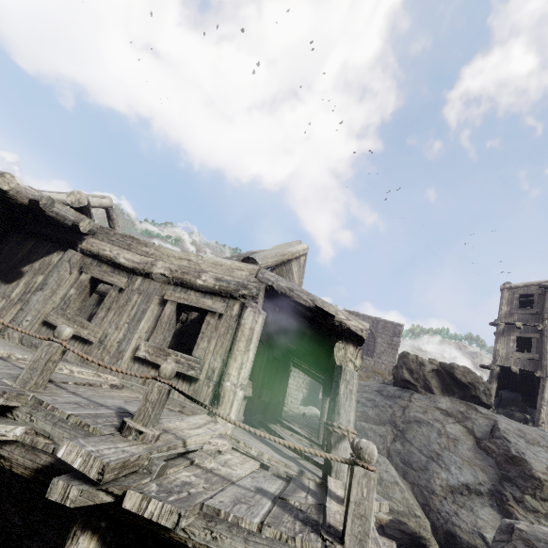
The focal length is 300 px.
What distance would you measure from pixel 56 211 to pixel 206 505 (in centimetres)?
656

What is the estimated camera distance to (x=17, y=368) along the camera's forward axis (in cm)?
407

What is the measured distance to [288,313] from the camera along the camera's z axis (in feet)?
25.3

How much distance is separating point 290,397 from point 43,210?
1152 inches

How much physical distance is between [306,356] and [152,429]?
8095mm

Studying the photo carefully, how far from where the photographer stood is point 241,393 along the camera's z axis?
5228mm

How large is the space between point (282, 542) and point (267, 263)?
515cm

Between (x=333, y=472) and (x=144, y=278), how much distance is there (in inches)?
204

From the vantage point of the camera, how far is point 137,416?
320cm

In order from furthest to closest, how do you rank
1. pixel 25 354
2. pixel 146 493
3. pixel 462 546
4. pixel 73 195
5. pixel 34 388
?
pixel 462 546
pixel 73 195
pixel 25 354
pixel 34 388
pixel 146 493

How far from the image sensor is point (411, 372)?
1586 cm

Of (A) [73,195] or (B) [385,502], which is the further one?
(A) [73,195]

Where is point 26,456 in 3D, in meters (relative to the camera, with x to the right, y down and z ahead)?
(-2.40, 1.77, 2.92)

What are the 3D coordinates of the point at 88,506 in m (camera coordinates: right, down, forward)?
(-1.71, 2.15, 2.78)

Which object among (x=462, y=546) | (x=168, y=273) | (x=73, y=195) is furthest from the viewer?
(x=462, y=546)

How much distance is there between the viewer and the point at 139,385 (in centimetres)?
544

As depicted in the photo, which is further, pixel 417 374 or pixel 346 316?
pixel 417 374

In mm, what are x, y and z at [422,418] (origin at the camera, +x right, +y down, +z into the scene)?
(6615, 6463, 13417)

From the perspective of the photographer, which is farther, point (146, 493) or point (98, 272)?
point (98, 272)

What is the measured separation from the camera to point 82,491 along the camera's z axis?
223 cm

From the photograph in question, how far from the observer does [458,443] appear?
1206 centimetres

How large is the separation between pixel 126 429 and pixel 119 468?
645 mm

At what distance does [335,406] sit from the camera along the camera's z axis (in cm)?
498
